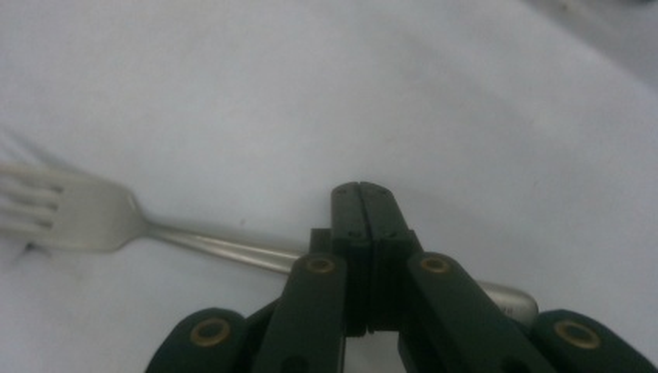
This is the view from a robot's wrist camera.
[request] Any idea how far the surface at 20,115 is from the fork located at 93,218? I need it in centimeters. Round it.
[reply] About 5 cm.
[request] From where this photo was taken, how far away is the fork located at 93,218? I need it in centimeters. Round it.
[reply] About 11 cm.
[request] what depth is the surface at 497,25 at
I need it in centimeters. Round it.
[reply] About 12 cm.
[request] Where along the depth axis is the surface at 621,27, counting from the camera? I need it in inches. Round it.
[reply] About 5 in.
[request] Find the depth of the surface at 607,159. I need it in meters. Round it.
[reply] About 0.11 m.
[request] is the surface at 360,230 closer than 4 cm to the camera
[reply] No.
